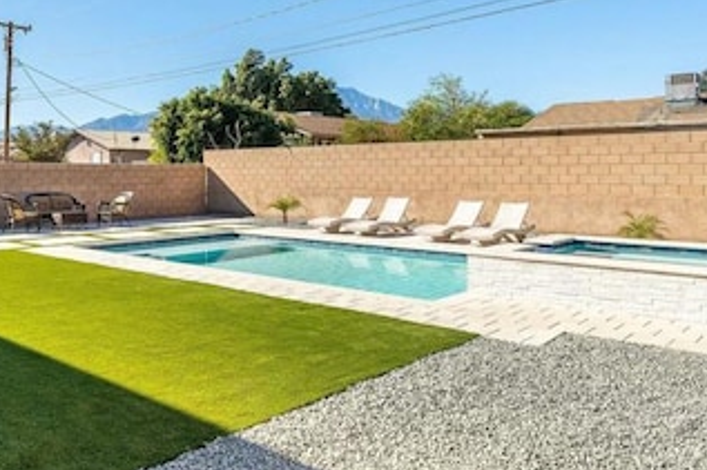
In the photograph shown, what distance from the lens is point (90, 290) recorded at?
25.4ft

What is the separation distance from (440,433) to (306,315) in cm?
293

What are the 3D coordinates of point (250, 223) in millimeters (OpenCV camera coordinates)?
(-2811, -327, 17161)

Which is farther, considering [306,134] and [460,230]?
[306,134]

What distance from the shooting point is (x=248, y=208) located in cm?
1958

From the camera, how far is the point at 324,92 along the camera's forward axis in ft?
166

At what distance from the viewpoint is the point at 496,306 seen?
7283 mm

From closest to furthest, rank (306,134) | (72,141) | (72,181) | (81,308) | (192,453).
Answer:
(192,453) → (81,308) → (72,181) → (306,134) → (72,141)

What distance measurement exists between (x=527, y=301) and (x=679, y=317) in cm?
142

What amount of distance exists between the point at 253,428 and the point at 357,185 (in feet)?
44.3

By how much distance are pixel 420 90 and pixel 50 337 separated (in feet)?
132

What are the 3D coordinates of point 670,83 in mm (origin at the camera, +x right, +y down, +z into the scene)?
(11846, -5883, 25905)

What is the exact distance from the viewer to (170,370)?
4.77m

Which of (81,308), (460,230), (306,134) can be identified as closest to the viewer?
(81,308)

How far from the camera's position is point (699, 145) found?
12.5 meters

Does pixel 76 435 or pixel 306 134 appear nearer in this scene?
pixel 76 435

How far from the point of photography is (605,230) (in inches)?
541

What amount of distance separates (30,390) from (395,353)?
9.04ft

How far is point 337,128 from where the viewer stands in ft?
142

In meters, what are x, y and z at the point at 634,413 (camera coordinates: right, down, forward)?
(1.65, 1.05, 4.28)

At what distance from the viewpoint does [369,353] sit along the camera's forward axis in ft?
17.7

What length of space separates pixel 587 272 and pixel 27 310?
5.90 meters

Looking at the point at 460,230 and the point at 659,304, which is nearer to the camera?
the point at 659,304
